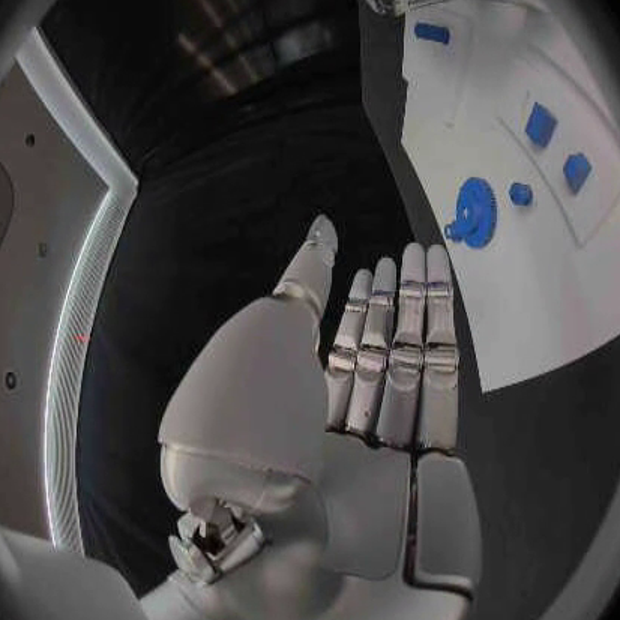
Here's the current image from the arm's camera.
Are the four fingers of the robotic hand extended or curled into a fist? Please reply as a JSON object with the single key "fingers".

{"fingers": "extended"}

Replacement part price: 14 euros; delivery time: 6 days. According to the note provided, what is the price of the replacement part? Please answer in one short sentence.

The replacement part is priced at 14 euros.

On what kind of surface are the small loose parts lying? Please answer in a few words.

A flat white surface.

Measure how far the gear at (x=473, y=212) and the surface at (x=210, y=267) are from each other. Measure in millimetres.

~838 millimetres.

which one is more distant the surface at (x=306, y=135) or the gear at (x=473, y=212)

The surface at (x=306, y=135).

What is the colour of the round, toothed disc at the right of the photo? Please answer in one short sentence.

The toothed disc is blue.

